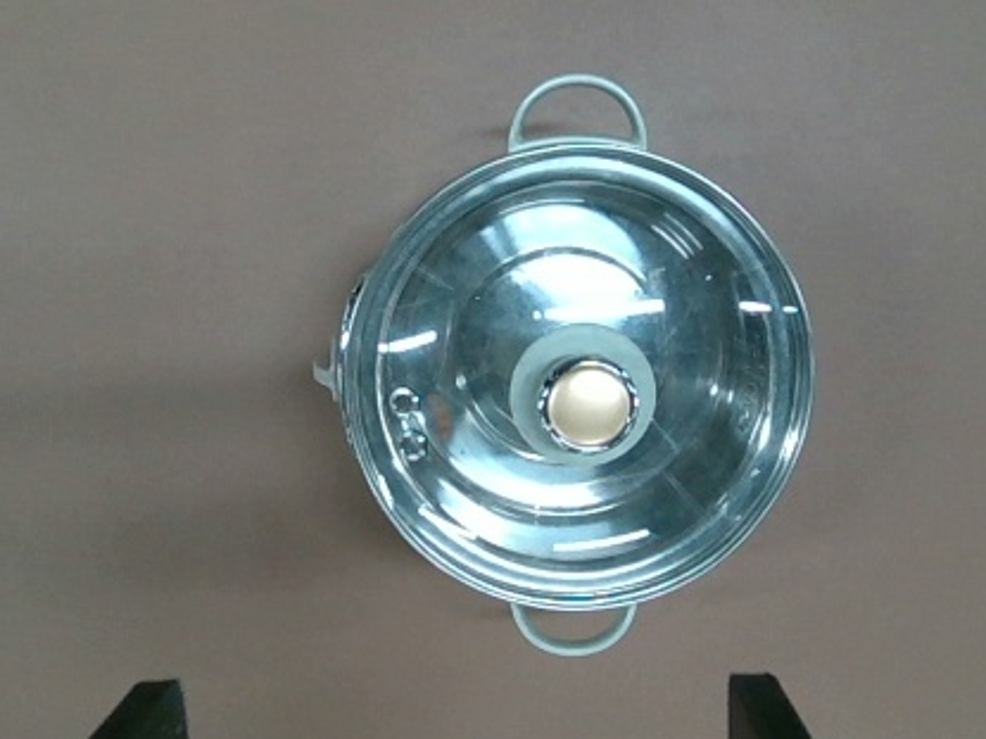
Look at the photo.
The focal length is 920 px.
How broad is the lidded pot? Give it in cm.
24.1 centimetres

